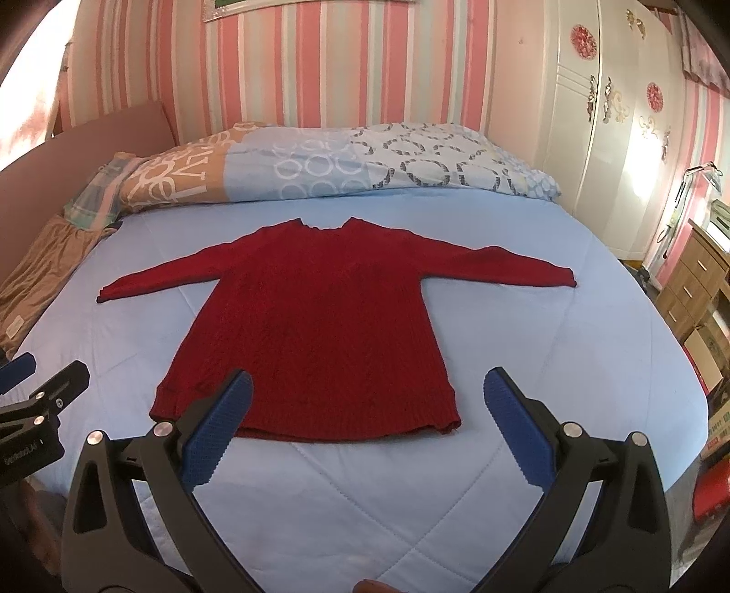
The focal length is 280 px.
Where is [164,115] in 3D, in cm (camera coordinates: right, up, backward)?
(-140.0, 122.9, -128.1)

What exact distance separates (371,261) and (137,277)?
585 millimetres

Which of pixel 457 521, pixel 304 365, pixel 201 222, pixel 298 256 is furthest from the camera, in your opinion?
pixel 201 222

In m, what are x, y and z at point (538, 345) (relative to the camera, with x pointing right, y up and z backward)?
(0.294, -0.091, -0.408)

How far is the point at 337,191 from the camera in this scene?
85.7 centimetres

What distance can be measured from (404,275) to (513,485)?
0.409m

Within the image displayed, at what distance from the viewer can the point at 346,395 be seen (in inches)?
13.31

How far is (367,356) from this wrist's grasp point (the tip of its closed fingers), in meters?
0.265

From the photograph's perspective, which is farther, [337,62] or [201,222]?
[337,62]

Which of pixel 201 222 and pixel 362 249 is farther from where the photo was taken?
pixel 201 222

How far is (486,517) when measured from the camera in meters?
0.217

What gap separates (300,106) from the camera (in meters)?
1.443

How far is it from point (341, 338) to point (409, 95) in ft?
5.456

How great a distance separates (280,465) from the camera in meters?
0.271

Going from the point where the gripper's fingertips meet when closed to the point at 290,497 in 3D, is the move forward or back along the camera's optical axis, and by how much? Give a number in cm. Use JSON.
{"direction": "forward", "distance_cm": 11.3}

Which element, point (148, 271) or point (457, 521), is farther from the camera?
point (148, 271)

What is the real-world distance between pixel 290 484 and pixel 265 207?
0.776 meters

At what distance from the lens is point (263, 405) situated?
12.60 inches

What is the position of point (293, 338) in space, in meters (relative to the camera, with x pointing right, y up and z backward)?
(-0.109, -0.070, -0.413)

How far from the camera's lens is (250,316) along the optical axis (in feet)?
1.463

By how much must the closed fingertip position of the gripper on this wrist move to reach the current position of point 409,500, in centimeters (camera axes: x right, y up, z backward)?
(4.7, -19.1, -11.5)

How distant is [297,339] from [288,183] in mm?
607

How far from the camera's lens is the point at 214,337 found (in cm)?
40.4

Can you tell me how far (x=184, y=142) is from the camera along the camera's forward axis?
1.481 metres

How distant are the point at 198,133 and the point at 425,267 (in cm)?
187.3

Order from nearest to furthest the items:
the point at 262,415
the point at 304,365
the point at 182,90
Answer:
1. the point at 262,415
2. the point at 304,365
3. the point at 182,90

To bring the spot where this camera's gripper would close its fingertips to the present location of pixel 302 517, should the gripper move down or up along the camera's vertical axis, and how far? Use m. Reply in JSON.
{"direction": "down", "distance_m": 0.205}
